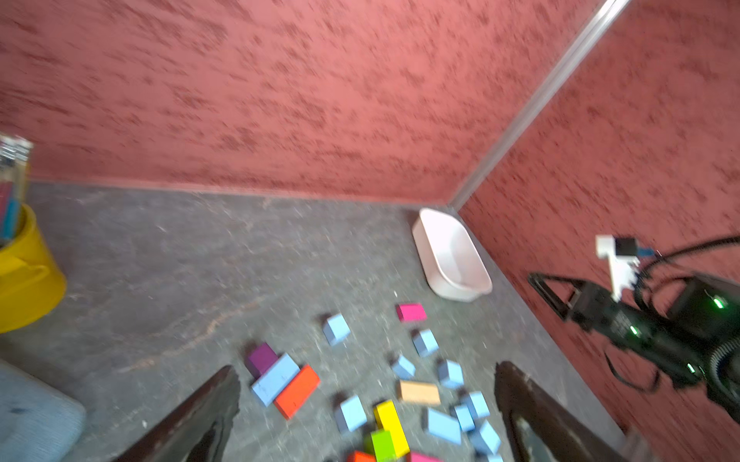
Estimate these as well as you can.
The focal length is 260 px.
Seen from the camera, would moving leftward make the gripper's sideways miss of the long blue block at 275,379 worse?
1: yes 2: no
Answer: 2: no
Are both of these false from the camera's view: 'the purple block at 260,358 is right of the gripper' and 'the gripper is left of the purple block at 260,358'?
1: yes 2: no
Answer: 1: yes
